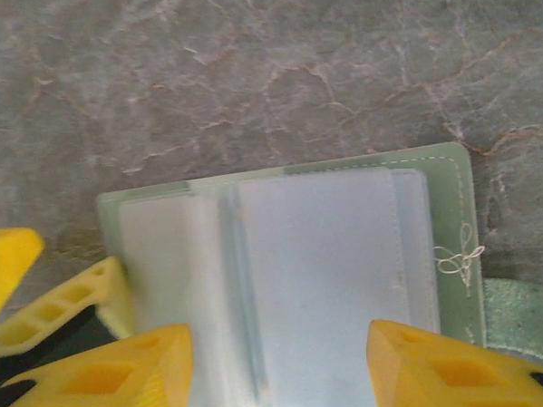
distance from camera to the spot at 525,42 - 94 millimeters
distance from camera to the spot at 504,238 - 102 millimeters
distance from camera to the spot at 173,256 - 154 millimeters
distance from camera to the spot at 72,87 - 173 millimeters
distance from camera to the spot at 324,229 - 125 millimeters
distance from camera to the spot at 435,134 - 106 millimeters
